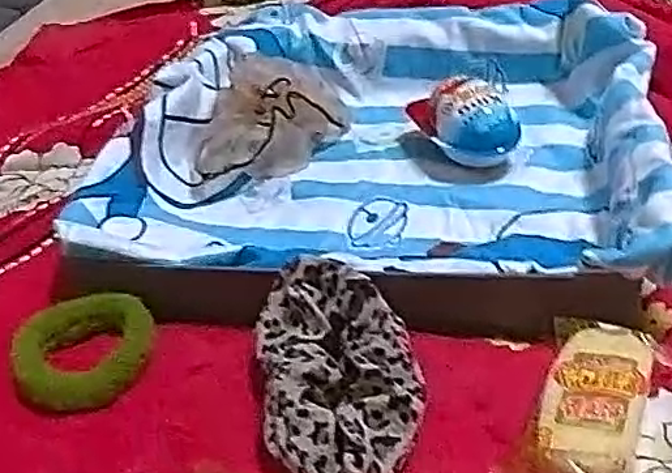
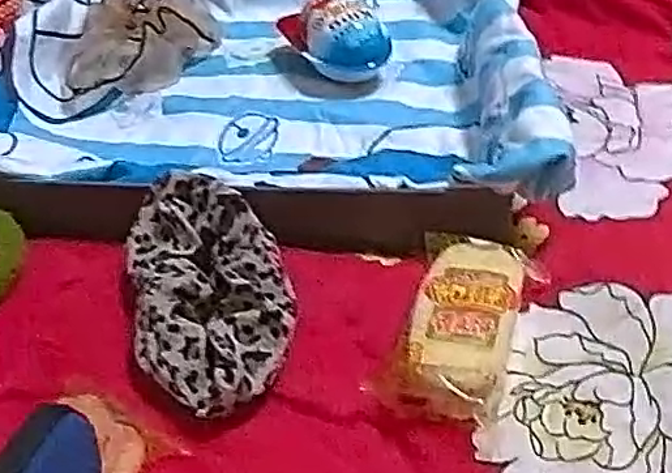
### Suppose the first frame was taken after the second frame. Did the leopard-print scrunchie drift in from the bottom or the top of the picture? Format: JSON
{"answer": "the top"}

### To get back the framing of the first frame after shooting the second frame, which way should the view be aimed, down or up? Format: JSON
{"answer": "up"}

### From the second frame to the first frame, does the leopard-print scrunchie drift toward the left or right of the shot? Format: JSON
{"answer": "right"}

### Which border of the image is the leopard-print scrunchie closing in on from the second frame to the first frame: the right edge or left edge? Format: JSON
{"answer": "right edge"}

